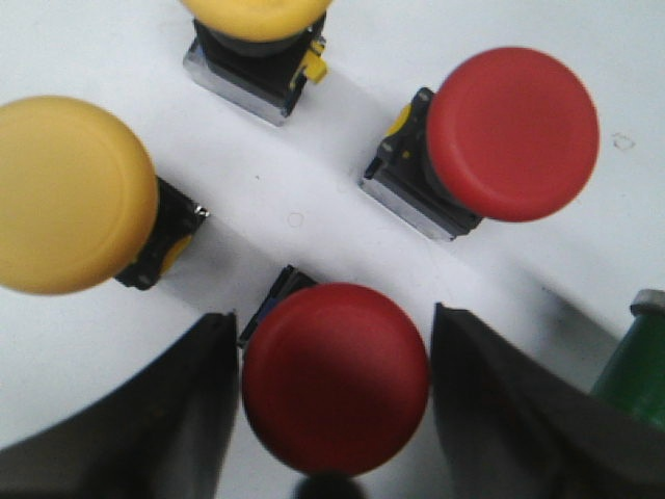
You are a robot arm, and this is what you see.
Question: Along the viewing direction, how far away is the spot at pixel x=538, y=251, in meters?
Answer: roughly 0.188 meters

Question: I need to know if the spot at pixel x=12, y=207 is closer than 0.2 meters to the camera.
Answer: yes

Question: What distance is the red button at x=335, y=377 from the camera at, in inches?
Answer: roughly 4.0 inches

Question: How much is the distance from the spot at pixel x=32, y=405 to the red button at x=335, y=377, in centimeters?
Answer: roughly 11.7 centimeters

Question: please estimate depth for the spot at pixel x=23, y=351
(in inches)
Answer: roughly 6.4 inches

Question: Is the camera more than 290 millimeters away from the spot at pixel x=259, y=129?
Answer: no

